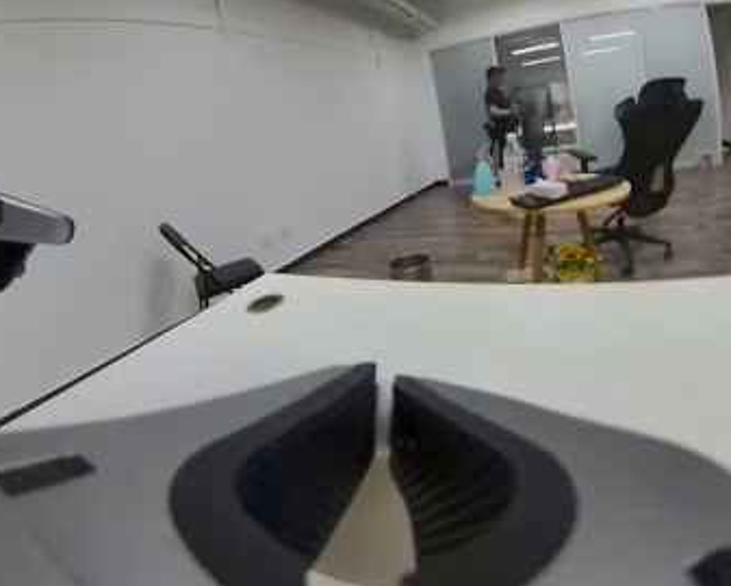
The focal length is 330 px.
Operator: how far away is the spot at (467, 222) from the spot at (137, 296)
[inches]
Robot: About 114.7 in.
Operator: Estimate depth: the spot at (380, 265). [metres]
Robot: Approximately 2.658 m.
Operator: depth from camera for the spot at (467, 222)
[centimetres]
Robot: 320.5 cm from the camera.
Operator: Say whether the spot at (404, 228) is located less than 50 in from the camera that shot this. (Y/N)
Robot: N
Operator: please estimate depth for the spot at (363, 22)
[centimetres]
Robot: The camera is 330.5 cm from the spot at (363, 22).
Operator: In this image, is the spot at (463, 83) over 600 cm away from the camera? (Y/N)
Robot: N
